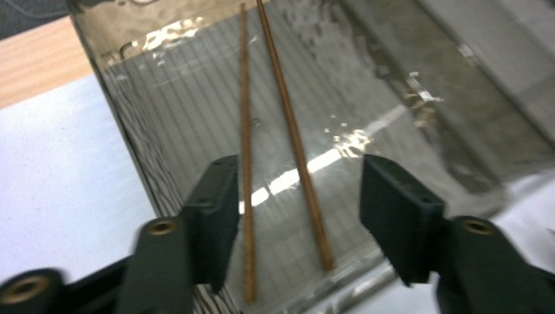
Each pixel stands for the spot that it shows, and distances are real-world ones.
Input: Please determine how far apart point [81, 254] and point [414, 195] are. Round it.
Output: About 9 inches.
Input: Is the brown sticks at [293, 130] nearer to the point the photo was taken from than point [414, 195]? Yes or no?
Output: No.
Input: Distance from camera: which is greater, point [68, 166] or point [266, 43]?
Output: Point [266, 43] is further away.
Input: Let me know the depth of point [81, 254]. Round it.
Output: 8 inches from the camera.
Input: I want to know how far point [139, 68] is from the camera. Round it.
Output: I'd estimate 10 inches.
